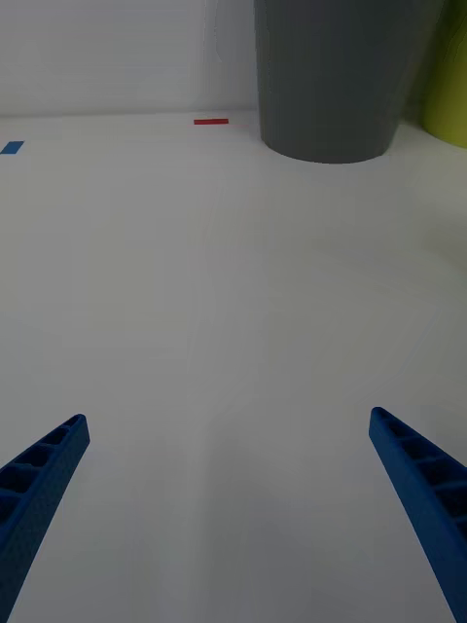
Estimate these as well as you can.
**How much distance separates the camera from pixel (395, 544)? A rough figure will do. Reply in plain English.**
About 0.16 m from the camera.

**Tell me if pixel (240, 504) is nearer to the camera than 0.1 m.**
No.

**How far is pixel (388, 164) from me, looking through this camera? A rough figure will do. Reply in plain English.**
0.41 m, roughly.

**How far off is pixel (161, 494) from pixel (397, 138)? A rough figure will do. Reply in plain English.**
That's roughly 0.47 m.

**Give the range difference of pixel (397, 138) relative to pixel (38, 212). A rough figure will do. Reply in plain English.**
Pixel (397, 138) is farther by 0.11 m.

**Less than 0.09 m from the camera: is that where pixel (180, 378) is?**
No.

